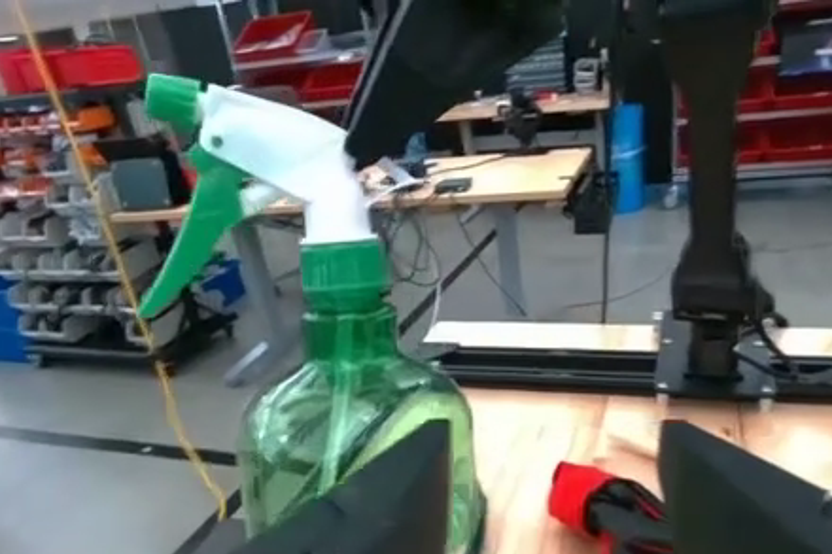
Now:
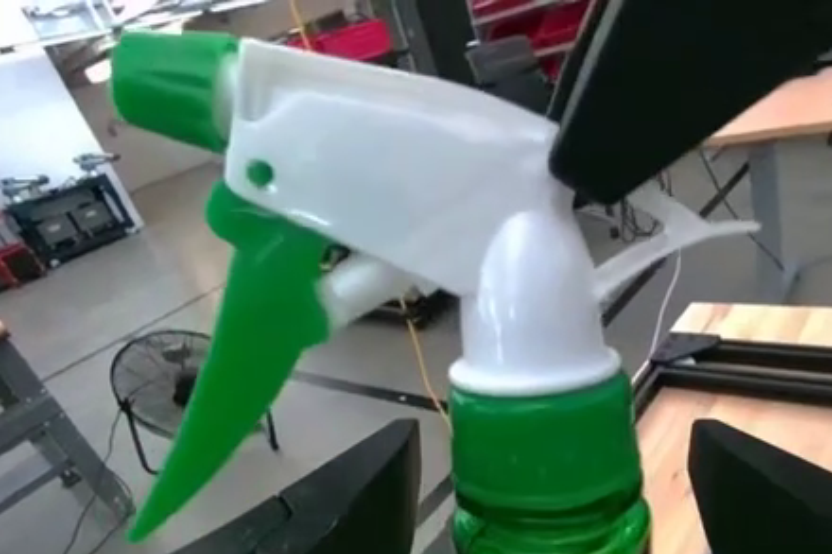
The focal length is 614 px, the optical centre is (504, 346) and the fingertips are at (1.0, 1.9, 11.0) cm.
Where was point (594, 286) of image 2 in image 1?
[364, 203]
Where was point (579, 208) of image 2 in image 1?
[358, 170]
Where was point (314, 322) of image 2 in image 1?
[236, 212]
